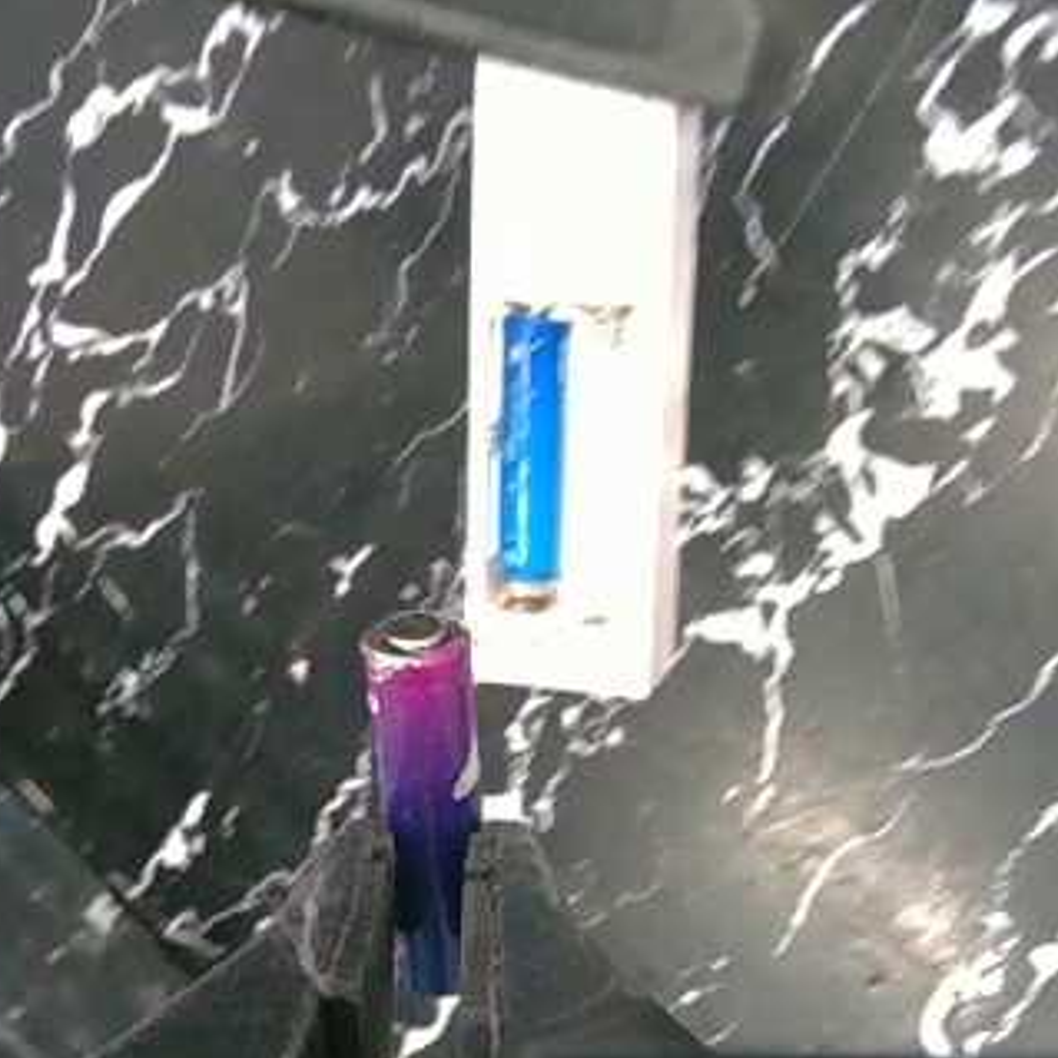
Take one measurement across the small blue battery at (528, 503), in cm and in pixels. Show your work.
Actual size ≈ 4.4 cm
Edges: (524, 608), (536, 313)
Size in the image = √((536 − 524)² + (608 − 313)²) = 295 px
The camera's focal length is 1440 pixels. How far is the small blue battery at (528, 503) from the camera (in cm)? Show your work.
Distance from the camera = focal length × actual size ÷ size in the image = 1440 × 4.4 ÷ 295 = 21.5 cm
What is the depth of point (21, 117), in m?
0.44
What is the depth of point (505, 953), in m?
0.10
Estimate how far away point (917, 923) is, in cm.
36.6
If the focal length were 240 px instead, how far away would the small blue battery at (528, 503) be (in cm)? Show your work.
Distance from the camera = focal length × actual size ÷ size in the image = 240 × 4.4 ÷ 295 = 3.6 cm
